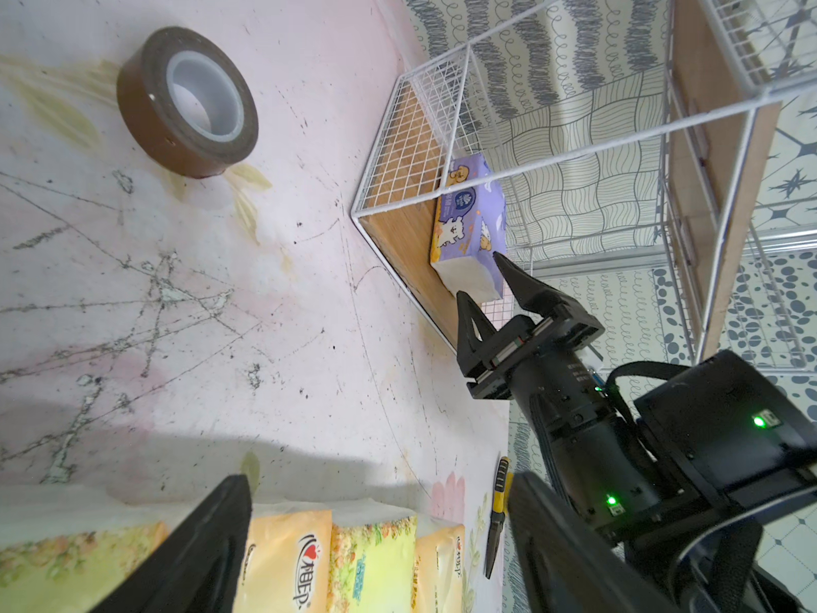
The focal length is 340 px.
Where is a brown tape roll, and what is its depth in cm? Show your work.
Position in the image: (194, 126)
Edges: (139, 143), (235, 67)
Size in pixels = √((235 - 139)² + (143 - 67)²) = 122 px
Physical size ≈ 5.9 cm
Depth = focal length · physical size / size in pixels = 340 · 5.9 / 122 = 16.4 cm
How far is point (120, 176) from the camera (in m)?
0.154
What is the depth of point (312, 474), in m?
0.233
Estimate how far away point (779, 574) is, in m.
0.457
